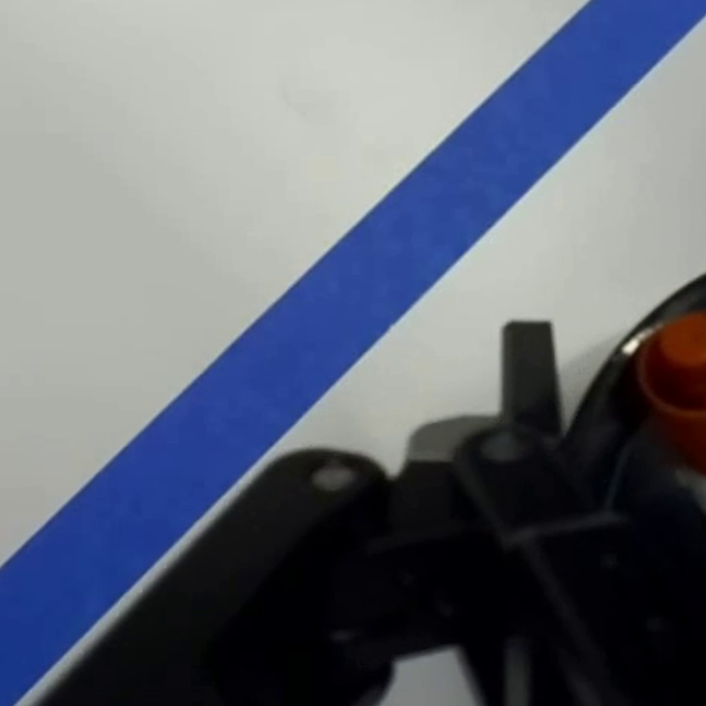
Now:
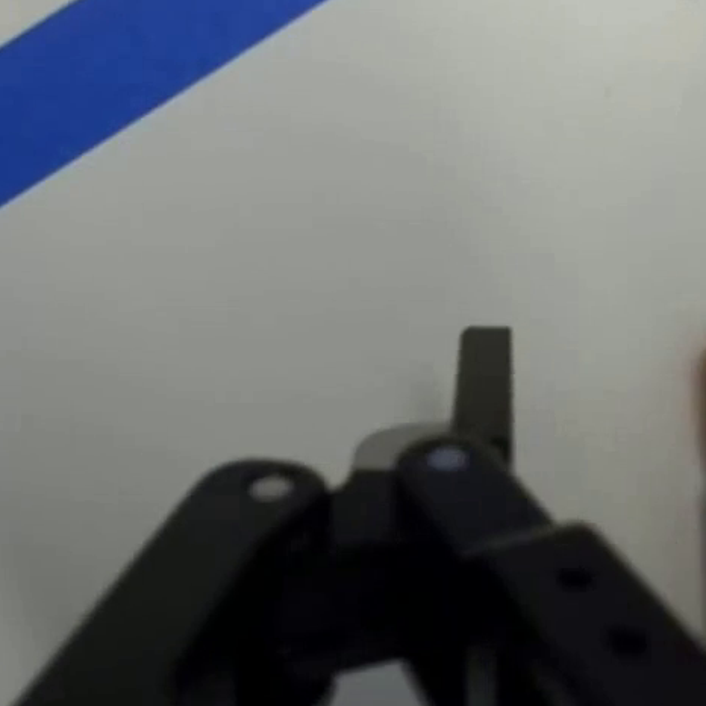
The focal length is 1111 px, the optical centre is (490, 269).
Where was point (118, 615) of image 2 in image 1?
on the gripper
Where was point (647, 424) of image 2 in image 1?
out of view
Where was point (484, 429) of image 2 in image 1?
on the gripper
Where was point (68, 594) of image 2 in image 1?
out of view
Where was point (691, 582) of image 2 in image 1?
out of view
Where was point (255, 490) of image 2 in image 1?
on the gripper
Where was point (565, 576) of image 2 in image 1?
on the gripper
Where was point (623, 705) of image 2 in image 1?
on the gripper
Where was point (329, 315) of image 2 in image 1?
out of view
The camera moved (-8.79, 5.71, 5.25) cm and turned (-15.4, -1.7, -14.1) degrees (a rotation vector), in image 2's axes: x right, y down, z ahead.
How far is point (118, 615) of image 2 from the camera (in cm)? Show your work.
In image 1: it moves with the camera, so can't triangulate
Depth by eye ≈ 9.7 cm
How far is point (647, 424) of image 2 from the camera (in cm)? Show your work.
In image 1: out of view, so can't triangulate
Depth by eye ≈ 22.1 cm
